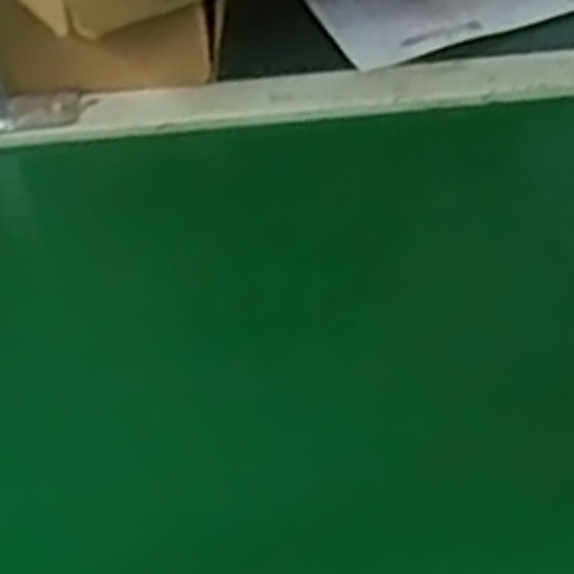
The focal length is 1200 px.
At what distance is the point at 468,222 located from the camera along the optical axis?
0.88 m

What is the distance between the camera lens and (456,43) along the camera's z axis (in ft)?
2.71

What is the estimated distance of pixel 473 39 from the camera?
0.83m

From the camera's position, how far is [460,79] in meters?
0.78

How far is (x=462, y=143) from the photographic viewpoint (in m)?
0.85

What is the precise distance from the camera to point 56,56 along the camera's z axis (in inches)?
31.41

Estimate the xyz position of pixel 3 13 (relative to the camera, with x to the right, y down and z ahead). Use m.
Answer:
(-0.180, -0.174, 0.780)

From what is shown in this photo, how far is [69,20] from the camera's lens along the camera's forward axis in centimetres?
70.0

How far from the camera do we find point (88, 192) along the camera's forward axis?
83.6 centimetres

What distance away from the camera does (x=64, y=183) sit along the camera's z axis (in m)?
0.83

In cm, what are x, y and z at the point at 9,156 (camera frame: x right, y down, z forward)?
(-18.3, -8.7, 81.1)
